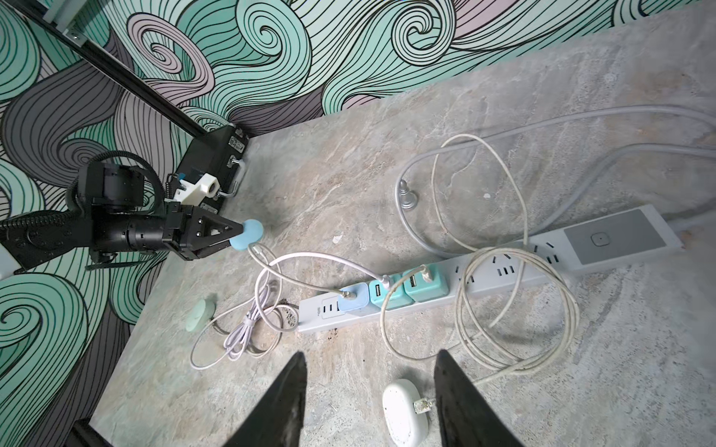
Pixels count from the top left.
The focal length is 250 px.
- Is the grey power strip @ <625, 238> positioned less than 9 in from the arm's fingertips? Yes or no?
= no
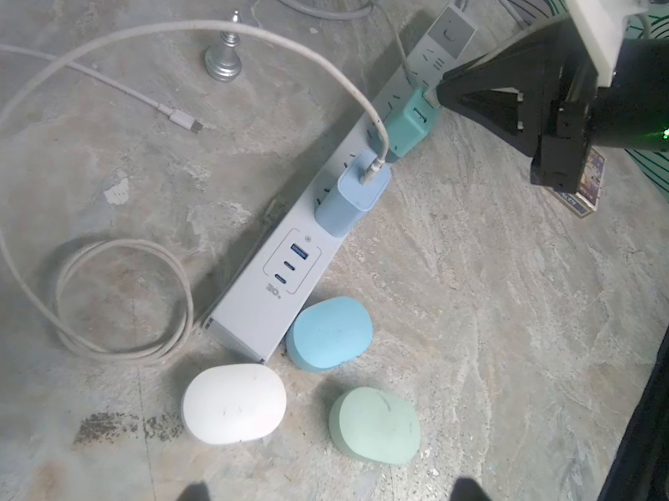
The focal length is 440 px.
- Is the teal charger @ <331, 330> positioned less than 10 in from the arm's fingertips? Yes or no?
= yes
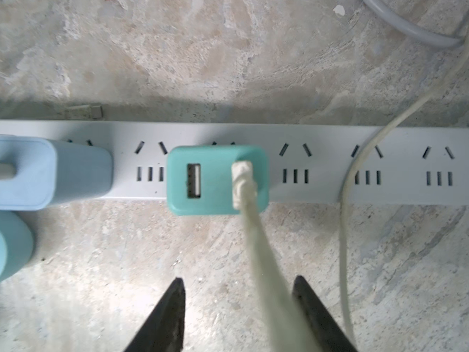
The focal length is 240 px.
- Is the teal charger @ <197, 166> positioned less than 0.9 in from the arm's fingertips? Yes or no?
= no
